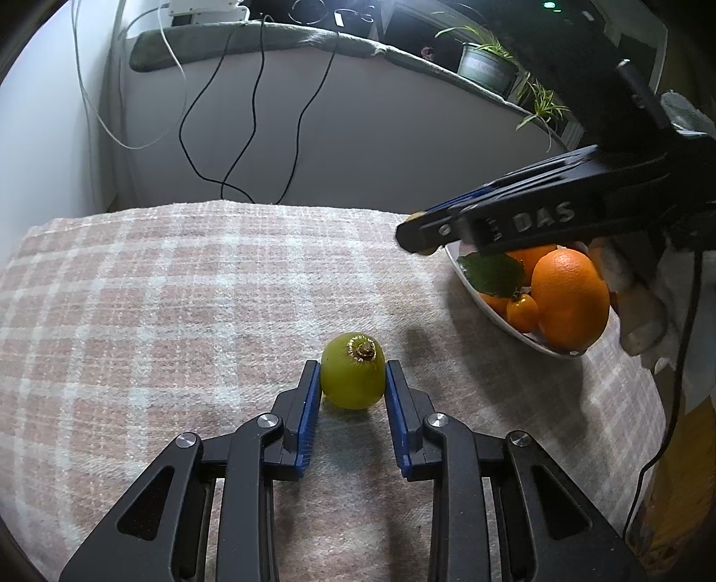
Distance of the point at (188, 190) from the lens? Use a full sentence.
The estimated depth of the point at (188, 190) from the camera is 16.3in.
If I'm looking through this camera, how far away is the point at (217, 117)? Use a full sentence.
The point at (217, 117) sits 13.2in from the camera.
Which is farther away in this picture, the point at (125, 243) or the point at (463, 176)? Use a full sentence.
In this photo, of the point at (125, 243) and the point at (463, 176), the more distant one is the point at (463, 176).
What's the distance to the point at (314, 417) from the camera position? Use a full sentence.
The point at (314, 417) lies at roughly 3.8in from the camera.
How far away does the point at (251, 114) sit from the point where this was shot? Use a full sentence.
Along the camera's viewing axis, the point at (251, 114) is 13.9in out.
